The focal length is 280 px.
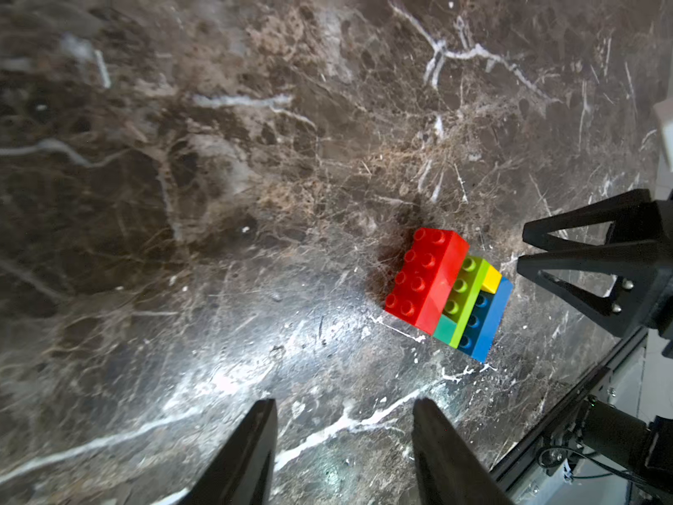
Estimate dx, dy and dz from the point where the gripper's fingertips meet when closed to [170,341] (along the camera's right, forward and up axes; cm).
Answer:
(-8.3, 4.3, 1.0)

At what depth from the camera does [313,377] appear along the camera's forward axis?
0.594ft

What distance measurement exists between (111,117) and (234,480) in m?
0.13

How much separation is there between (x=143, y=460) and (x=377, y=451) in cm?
15.9

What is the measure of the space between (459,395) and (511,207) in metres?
0.17

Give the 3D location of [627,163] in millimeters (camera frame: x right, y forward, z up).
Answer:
(418, 392, 120)

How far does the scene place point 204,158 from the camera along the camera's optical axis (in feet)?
0.45

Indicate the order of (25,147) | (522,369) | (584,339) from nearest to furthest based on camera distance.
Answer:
(25,147), (522,369), (584,339)

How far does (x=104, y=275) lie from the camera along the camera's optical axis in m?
0.12

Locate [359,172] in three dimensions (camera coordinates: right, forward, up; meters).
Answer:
(0.015, 0.178, 0.047)

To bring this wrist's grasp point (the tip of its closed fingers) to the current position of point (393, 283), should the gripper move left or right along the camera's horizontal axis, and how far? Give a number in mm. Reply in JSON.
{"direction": "right", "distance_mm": 39}

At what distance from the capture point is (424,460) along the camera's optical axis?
8.1 centimetres

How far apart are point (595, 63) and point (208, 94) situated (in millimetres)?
414

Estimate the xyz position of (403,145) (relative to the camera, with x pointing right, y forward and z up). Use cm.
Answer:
(4.6, 19.2, 6.8)

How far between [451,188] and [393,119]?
2.88 inches

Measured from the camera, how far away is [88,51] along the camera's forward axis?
11.2 centimetres

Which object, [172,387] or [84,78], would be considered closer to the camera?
[84,78]

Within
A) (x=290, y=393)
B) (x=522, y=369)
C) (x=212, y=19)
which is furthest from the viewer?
(x=522, y=369)

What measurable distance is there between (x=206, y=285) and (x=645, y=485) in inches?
22.08

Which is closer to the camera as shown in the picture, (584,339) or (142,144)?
(142,144)

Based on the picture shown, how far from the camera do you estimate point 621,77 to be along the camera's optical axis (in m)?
0.35

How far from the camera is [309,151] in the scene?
16.0 centimetres

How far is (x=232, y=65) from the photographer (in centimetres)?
13.6

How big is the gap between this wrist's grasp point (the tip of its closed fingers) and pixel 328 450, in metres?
0.13

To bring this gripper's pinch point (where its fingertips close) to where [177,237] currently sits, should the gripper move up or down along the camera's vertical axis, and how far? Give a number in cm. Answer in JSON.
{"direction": "up", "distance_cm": 5.7}

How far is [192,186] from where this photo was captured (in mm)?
135

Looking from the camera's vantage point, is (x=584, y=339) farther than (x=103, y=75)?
Yes
